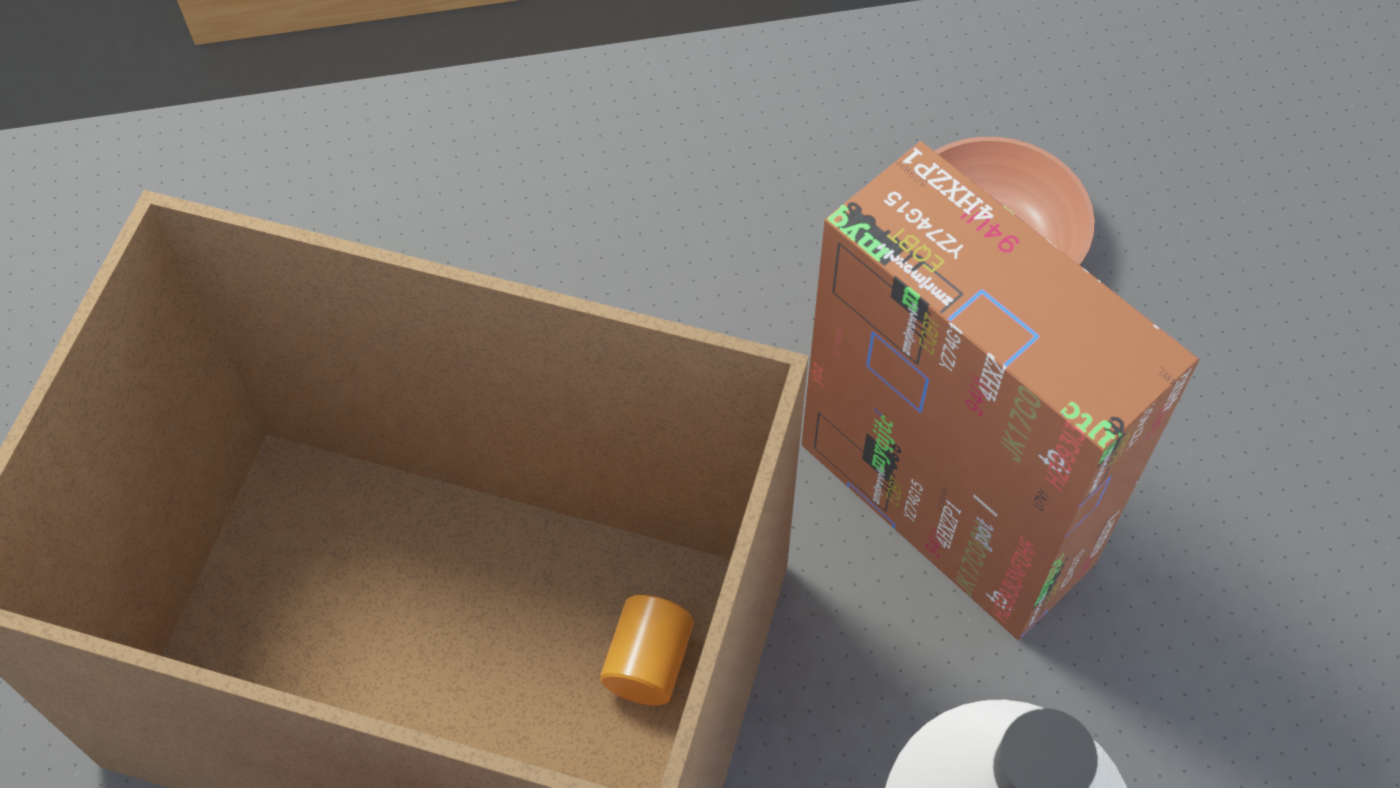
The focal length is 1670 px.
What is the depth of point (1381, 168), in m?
1.004
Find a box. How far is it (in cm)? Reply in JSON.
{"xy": [981, 386], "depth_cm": 71.6}
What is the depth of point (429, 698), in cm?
84.5
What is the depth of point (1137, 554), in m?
0.884
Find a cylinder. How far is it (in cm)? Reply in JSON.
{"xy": [647, 650], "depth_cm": 81.8}
